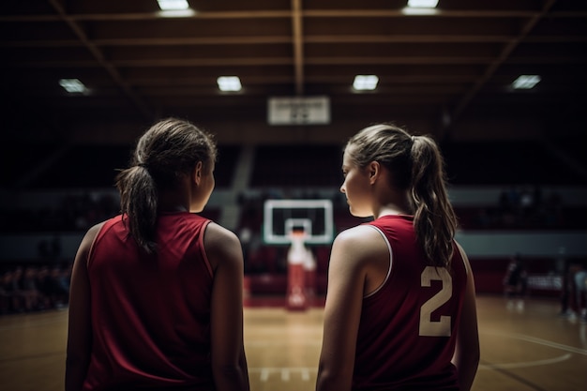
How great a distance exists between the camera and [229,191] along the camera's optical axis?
1780 cm

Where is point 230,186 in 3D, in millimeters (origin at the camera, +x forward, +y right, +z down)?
(18203, -2600, -385)

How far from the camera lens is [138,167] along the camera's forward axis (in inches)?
55.5

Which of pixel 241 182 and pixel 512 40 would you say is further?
pixel 241 182

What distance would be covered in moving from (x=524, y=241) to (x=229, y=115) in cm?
1233

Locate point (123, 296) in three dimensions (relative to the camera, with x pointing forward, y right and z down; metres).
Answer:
(1.29, -0.49, 0.29)

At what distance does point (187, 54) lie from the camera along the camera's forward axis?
12664 millimetres

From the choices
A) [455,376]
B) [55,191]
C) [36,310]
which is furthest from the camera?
[55,191]

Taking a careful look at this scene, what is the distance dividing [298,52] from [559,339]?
9.15 m

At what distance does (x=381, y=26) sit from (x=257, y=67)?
170 inches

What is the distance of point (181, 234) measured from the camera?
4.32ft

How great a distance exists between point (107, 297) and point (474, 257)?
14.8m

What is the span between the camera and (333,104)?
17.5 metres

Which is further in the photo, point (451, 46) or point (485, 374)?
point (451, 46)

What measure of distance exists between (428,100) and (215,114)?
8.66 m

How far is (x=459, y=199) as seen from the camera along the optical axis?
55.2 feet

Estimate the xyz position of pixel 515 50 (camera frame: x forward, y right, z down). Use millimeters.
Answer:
(12695, 6354, -4165)

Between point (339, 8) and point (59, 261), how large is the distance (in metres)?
11.7

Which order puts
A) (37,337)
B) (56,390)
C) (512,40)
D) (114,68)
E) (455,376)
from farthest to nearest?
(114,68)
(512,40)
(37,337)
(56,390)
(455,376)

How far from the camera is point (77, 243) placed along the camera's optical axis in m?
15.2

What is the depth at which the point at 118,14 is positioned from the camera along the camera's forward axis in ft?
33.9

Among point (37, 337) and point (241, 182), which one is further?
point (241, 182)

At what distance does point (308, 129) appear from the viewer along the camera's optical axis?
19.6 meters
